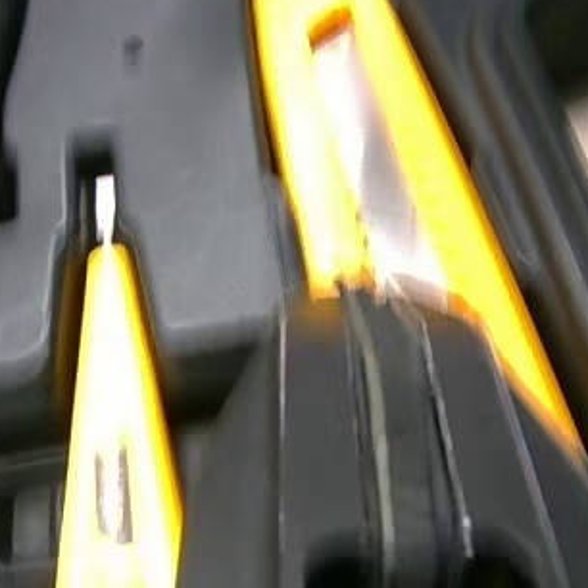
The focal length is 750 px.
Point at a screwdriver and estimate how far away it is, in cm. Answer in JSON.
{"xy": [118, 562], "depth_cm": 8.4}
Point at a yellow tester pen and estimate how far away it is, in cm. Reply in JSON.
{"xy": [387, 206], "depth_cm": 10.6}
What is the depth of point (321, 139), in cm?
11.5
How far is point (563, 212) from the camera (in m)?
0.10
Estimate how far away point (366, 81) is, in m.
0.12
